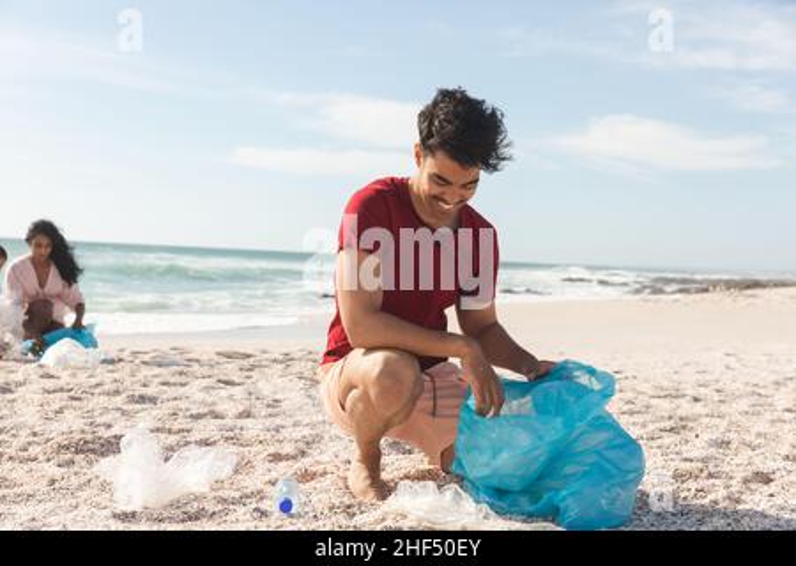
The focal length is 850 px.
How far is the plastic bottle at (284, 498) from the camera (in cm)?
256.1
